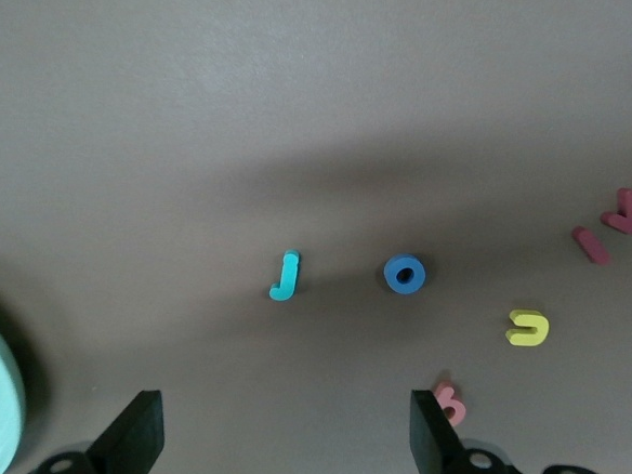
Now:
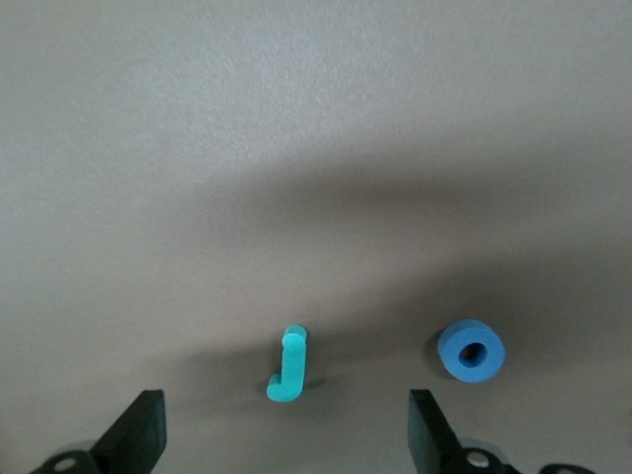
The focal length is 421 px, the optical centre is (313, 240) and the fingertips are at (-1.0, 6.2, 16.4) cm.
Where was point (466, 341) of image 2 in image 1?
[402, 266]
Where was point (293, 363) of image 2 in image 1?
[289, 275]
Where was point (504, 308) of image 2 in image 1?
[427, 247]
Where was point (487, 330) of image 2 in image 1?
[415, 260]
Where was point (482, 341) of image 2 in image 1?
[411, 267]
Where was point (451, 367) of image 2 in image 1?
[392, 284]
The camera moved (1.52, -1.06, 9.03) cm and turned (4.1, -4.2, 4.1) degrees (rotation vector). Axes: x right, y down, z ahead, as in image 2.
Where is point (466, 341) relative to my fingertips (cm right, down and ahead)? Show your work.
Match in image 1: (402, 266)
Lens distortion: small
With the camera's turn undone = (402, 266) rotated by (-4.1, 4.2, -4.1) degrees = (438, 289)
Shift in y = 289 − 341 = -52 px
Pixels from centre = 289 − 240 = 49 px
Depth = (focal length × move down − pixels from centre × move ahead) ÷ shift = (421 × (-1.06) − 49 × 9.03) ÷ (-52) = (-446.26 − 442.47) ÷ (-52) = -888.73 ÷ (-52) = 17.1 cm
Right of the camera = (x − centre x) × depth ÷ focal length = (466 − 313) × 17.1 ÷ 421 = 6.2 cm
Down from the camera = (y − centre y) × depth ÷ focal length = (341 − 240) × 17.1 ÷ 421 = 4.1 cm
From the fingertips = (right, down, depth) − fingertips = (6.2, 4.1, 17.1) − (-1.0, 6.2, 16.4) = (7.2, -2.1, 0.7) cm
If I closed now, would that point be between the fingertips? no
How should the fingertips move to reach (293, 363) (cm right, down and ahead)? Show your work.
Match in image 1: (289, 275)
Lens distortion: small
With the camera's turn undone = (289, 275) rotated by (-4.1, 4.2, -4.1) degrees = (323, 306)
Shift in y = 306 − 363 = -57 px
Pixels from centre = 306 − 240 = 66 px
Depth = (focal length × move down − pixels from centre × move ahead) ÷ shift = (421 × (-1.06) − 66 × 9.03) ÷ (-57) = (-446.26 − 595.98) ÷ (-57) = -1042.24 ÷ (-57) = 18.3 cm
Right of the camera = (x − centre x) × depth ÷ focal length = (293 − 313) × 18.3 ÷ 421 = -0.9 cm
Down from the camera = (y − centre y) × depth ÷ focal length = (363 − 240) × 18.3 ÷ 421 = 5.3 cm
From the fingertips = (right, down, depth) − fingertips = (-0.9, 5.3, 18.3) − (-1.0, 6.2, 16.4) = (0.1, -0.9, 1.9) cm
If I closed now, would that point be between the fingertips? no
